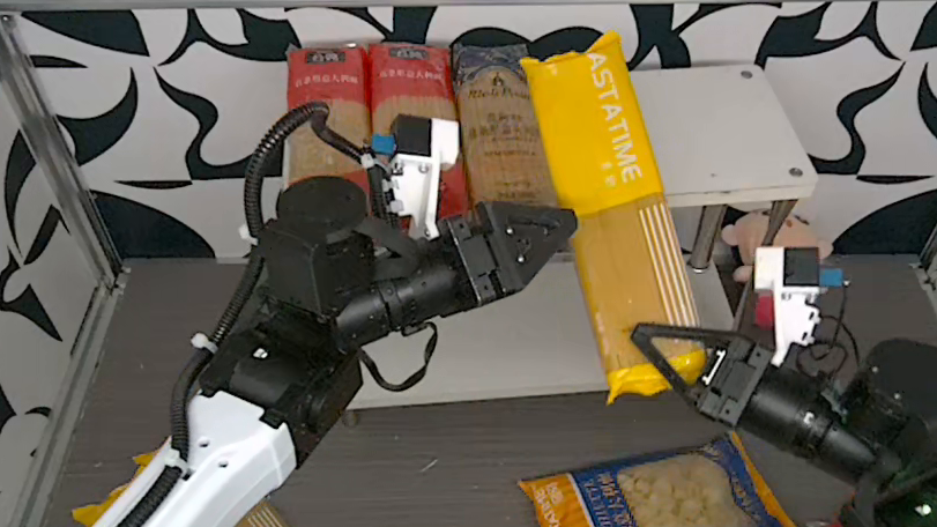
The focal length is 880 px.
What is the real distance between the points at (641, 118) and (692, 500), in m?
0.44
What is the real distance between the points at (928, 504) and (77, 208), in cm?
106.7
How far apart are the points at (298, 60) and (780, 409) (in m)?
0.60
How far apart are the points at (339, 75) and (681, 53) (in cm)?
43.0
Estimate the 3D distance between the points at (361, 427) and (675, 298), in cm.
51.3
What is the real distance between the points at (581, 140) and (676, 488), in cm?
42.8
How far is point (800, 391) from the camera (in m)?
0.63
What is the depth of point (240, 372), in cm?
54.7
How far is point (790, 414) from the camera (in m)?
0.63
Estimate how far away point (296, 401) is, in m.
0.53
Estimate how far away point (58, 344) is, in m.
1.19
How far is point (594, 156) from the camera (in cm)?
71.9
